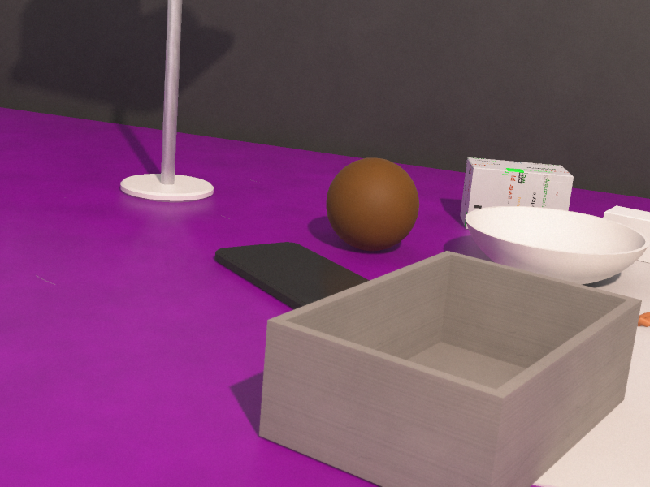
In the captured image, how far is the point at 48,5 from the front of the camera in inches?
49.89

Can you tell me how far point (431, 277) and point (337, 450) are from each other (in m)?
0.153

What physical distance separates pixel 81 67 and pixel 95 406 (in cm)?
87.6

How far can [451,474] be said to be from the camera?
1.321ft

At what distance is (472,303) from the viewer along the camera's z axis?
0.571 m

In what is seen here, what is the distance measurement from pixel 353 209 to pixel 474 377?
0.766 ft

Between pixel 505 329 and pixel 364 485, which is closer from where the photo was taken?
pixel 364 485

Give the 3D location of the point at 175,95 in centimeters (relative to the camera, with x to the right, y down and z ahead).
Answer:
(-13.4, -13.2, 88.7)

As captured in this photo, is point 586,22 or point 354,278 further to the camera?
point 586,22

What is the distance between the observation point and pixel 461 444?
1.304 feet

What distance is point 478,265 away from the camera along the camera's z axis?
1.853 ft

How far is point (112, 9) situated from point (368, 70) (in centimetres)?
33.9

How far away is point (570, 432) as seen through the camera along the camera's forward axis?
467mm

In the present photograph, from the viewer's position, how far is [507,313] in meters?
0.560

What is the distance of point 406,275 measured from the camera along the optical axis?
1.750 feet

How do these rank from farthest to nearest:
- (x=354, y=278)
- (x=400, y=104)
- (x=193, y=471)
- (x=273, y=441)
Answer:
1. (x=400, y=104)
2. (x=354, y=278)
3. (x=273, y=441)
4. (x=193, y=471)

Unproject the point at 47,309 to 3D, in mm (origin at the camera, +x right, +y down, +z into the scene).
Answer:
(-167, 40, 597)
